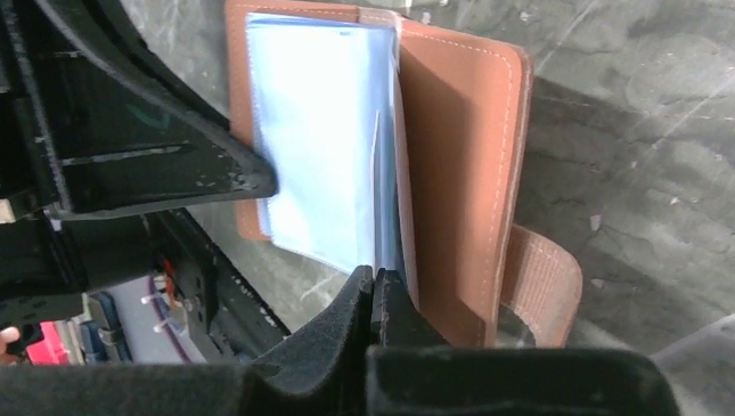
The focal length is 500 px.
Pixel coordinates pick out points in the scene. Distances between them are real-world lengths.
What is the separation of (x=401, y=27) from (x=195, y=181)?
0.107 metres

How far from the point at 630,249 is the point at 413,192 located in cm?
6.7

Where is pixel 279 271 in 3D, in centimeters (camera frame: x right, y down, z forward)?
(-5.0, 3.7, 28.7)

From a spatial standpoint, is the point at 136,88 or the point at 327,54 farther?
the point at 136,88

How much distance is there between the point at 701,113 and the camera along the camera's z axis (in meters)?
0.104

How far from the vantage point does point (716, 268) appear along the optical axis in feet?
0.359

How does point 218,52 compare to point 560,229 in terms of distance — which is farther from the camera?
point 218,52

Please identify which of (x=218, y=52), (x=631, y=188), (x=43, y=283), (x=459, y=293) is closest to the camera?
(x=631, y=188)

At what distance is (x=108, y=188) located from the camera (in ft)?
0.678

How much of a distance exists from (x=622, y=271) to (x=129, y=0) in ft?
1.190

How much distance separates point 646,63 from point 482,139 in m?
0.043

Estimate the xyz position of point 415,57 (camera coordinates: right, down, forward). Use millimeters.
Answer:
(15, -46, 151)

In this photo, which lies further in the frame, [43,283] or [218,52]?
[43,283]

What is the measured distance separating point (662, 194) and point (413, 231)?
7.4 cm

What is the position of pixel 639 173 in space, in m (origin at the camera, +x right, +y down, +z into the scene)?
(0.067, -0.008, 0.118)

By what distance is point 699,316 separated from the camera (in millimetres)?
115

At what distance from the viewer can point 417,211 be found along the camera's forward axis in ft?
0.530

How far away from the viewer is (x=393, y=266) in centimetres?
15.5

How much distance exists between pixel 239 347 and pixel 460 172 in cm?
26.9

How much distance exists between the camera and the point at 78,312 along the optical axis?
0.374 metres

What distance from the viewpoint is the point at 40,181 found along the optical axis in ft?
0.640

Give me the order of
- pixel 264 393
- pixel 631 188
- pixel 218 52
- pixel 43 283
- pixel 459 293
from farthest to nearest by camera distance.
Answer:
pixel 43 283 > pixel 218 52 > pixel 459 293 > pixel 631 188 > pixel 264 393

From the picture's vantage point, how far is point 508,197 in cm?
13.3
